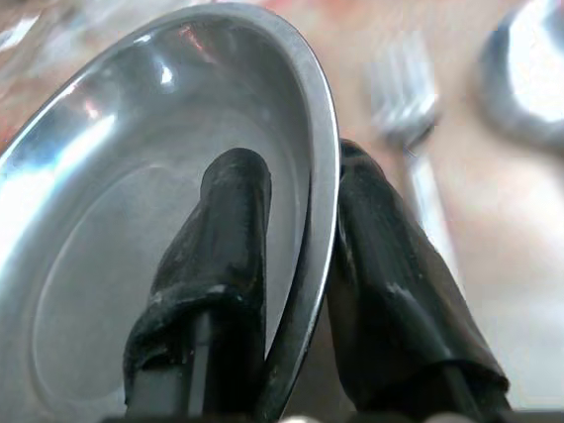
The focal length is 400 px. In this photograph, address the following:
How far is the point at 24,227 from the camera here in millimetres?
188

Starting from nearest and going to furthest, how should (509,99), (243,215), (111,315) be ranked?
1. (243,215)
2. (509,99)
3. (111,315)

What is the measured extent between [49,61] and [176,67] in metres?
0.340

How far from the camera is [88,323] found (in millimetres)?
149

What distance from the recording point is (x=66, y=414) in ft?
0.428

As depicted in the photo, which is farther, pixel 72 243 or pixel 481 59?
pixel 72 243

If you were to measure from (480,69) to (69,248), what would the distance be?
0.189 meters

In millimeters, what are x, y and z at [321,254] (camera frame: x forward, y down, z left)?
(66, 7, -6)

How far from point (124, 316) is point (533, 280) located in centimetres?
12.7

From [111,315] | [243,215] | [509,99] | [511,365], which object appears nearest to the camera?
[243,215]

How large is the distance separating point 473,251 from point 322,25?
0.174 m

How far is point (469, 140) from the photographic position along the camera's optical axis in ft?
0.441

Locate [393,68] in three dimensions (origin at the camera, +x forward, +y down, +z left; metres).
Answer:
(0.170, -0.061, -0.047)

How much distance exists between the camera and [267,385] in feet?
0.204

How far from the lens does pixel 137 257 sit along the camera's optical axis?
0.504 ft

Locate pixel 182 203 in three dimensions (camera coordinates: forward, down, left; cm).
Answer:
(15.2, -0.3, 3.8)

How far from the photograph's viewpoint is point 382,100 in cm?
15.7

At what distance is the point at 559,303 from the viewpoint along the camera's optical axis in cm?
9.5

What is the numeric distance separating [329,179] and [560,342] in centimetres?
6.6

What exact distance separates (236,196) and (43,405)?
123 millimetres

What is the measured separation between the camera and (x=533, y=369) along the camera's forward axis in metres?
0.089

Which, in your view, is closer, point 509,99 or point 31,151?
point 509,99

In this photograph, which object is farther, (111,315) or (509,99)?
(111,315)
